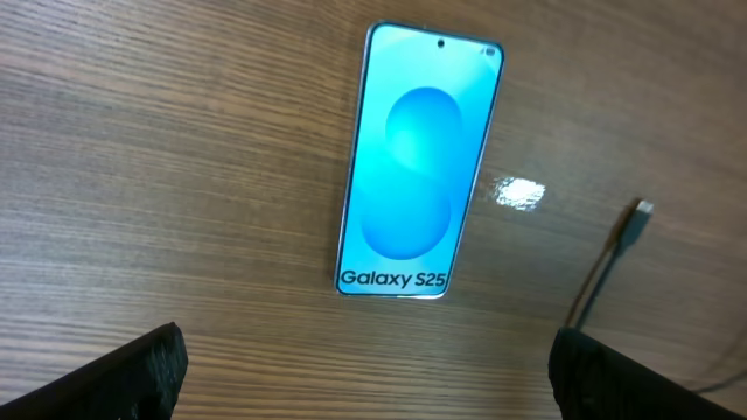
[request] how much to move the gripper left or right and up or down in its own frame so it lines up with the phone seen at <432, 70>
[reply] 3 cm right, 5 cm up
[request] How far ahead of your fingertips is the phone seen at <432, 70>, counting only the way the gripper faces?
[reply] approx. 12 cm
